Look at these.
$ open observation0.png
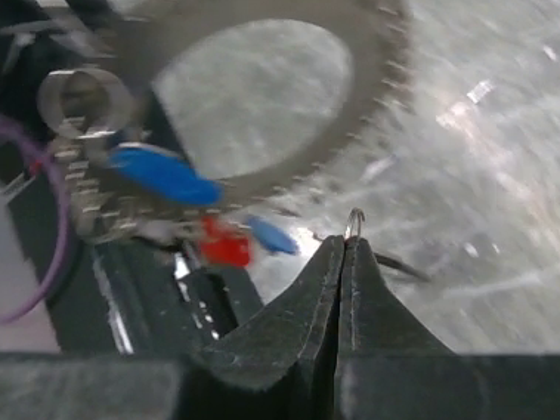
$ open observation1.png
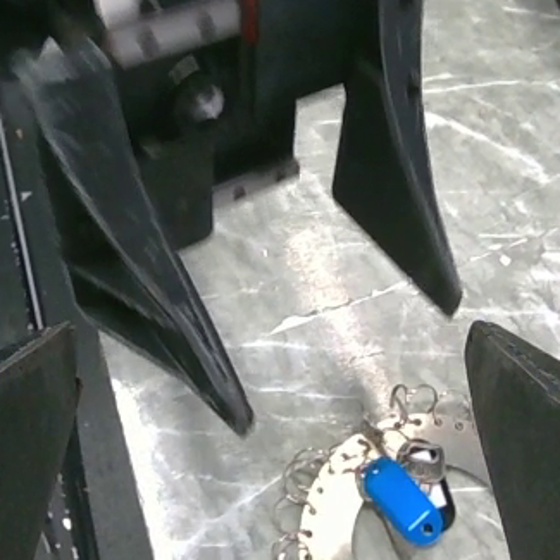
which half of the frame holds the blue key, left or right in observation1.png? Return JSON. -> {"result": "right"}
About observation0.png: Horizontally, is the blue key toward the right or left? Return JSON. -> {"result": "left"}
